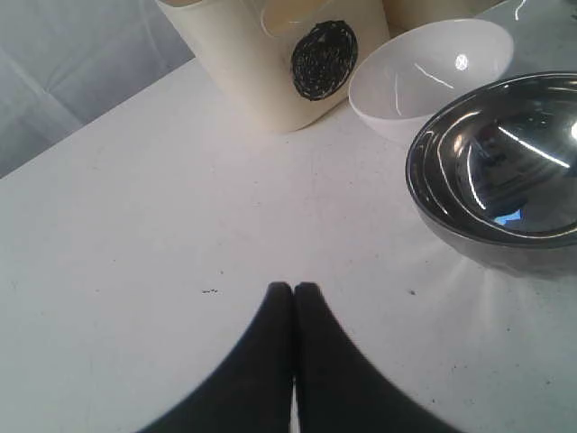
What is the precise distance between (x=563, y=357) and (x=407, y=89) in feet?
0.807

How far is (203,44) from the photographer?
362mm

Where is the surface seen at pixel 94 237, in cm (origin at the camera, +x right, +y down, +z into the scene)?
(-19.4, 4.1, 44.9)

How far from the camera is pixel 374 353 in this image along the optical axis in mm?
241

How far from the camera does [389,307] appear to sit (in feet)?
0.840

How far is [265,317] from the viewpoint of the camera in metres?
0.095

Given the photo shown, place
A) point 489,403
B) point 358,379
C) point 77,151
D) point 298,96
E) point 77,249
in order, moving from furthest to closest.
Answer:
point 77,151
point 77,249
point 298,96
point 489,403
point 358,379

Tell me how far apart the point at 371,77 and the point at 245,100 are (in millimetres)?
116

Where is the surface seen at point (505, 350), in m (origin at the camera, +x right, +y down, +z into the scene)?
(0.105, 0.074, 0.216)

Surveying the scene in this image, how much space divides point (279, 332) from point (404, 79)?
12.74 inches

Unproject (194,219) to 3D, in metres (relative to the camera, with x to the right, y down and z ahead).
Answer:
(-0.083, 0.021, 0.396)

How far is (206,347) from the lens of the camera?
293 millimetres

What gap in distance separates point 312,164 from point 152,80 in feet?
1.495

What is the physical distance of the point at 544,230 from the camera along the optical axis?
20.0cm

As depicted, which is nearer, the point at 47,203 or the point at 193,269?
the point at 193,269

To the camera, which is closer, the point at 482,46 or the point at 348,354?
the point at 348,354

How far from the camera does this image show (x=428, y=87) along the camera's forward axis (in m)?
0.379

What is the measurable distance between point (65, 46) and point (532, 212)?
675mm

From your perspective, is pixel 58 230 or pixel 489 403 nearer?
pixel 489 403

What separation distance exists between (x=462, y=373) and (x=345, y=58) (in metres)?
0.272

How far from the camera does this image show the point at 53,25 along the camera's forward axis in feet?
2.114

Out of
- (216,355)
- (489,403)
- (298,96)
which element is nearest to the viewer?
(489,403)

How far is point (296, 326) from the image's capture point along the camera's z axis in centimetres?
9.1
